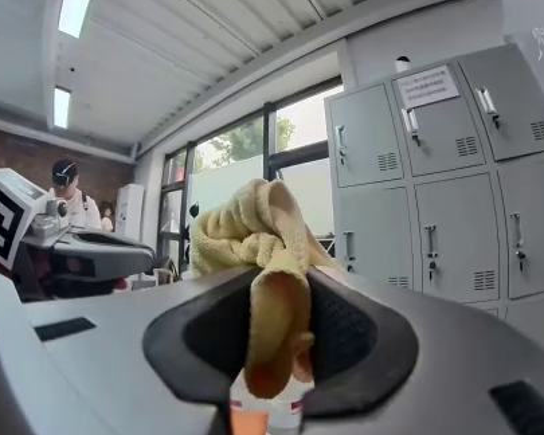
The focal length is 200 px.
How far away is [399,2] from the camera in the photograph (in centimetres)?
75.9

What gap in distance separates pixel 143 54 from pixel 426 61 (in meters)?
2.606

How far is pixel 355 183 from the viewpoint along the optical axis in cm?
76.1

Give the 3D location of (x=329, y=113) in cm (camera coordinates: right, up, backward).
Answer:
(27.0, 47.6, -82.6)

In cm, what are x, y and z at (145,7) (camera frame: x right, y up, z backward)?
(-113.2, 164.9, -95.6)

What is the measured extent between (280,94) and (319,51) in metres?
0.656

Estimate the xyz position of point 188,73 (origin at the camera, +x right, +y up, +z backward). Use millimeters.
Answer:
(-1009, 1603, -1858)

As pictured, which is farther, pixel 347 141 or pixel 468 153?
pixel 347 141

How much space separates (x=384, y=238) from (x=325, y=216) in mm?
1172

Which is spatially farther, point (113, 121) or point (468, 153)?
point (113, 121)

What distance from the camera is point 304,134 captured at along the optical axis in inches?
73.00

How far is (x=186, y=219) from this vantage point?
307.2cm

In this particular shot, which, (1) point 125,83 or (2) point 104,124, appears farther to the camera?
(2) point 104,124

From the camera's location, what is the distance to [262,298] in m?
0.092

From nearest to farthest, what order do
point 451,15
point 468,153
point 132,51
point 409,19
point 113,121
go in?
point 468,153
point 451,15
point 409,19
point 132,51
point 113,121

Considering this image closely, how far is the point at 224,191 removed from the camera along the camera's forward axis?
2.564 m

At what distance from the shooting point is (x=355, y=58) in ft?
3.790

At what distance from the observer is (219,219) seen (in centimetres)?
12.2

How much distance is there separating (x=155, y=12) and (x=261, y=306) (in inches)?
86.60

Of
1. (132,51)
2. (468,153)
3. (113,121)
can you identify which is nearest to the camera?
(468,153)

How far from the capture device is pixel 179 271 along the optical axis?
3.042m

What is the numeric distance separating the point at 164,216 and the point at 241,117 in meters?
2.399

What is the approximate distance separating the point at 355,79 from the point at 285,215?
1556mm
